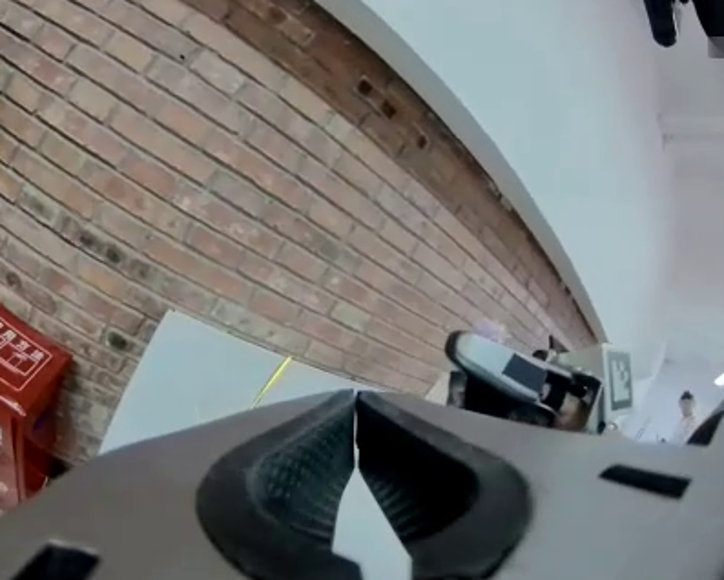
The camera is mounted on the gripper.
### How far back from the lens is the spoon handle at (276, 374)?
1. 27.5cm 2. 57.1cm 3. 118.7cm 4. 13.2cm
2

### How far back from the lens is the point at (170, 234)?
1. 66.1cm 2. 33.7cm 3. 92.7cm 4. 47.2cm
4

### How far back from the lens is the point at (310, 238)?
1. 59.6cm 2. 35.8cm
1

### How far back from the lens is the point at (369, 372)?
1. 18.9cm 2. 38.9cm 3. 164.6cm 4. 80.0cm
4

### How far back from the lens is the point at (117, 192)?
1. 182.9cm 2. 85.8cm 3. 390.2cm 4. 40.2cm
4

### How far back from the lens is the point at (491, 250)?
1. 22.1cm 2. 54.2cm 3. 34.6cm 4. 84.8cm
4

